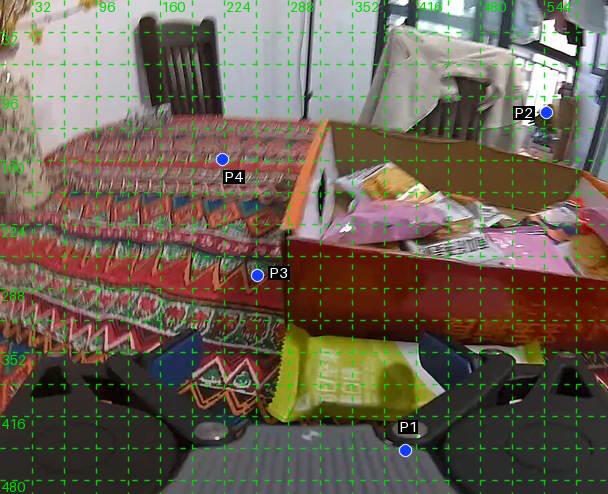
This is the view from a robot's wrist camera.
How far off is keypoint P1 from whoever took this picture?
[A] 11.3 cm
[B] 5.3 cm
[B] 5.3 cm
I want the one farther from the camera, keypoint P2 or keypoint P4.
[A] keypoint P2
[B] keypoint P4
[A] keypoint P2
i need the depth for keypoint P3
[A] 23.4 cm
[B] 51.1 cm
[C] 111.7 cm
[A] 23.4 cm
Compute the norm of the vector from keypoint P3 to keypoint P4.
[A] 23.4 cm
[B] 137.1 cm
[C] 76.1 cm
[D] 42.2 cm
[A] 23.4 cm
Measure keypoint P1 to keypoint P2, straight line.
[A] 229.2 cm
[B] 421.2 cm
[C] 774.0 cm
[B] 421.2 cm
